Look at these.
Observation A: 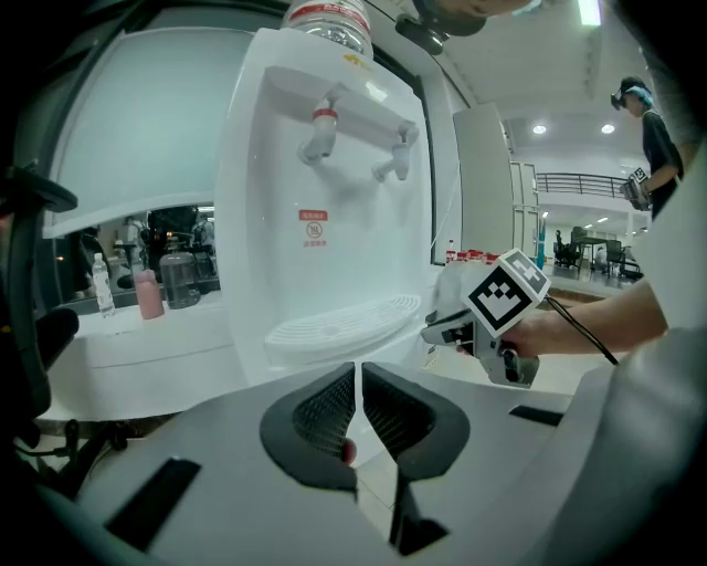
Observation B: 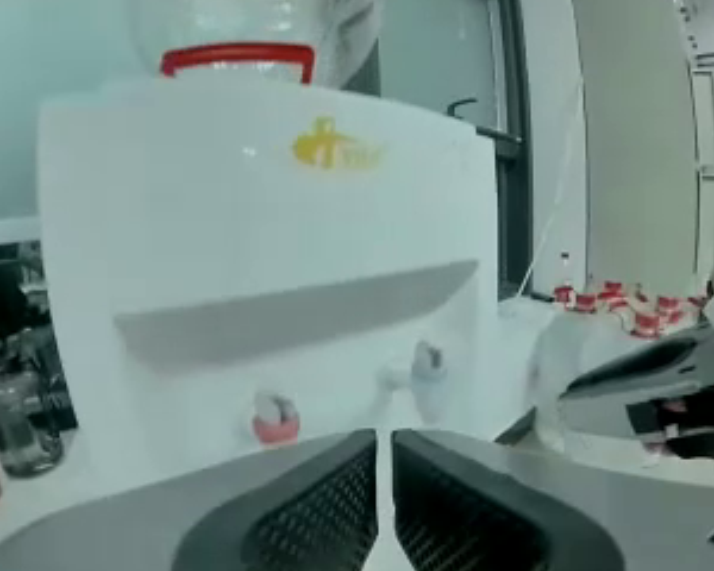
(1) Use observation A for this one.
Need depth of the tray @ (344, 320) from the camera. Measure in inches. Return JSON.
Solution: {"estimate_in": 7.4}
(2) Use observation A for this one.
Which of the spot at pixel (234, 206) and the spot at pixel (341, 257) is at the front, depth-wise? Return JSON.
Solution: {"estimate": "spot at pixel (234, 206)"}
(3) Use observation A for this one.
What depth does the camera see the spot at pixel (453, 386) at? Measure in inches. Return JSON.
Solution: {"estimate_in": 2.6}
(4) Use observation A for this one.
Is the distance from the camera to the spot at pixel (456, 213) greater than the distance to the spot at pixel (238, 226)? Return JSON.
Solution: {"estimate": true}
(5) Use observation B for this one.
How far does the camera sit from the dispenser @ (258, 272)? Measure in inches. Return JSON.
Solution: {"estimate_in": 6.6}
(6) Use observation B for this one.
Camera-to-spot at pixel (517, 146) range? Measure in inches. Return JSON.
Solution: {"estimate_in": 54.8}
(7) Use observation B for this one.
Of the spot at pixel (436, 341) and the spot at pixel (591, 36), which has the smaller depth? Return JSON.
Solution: {"estimate": "spot at pixel (436, 341)"}
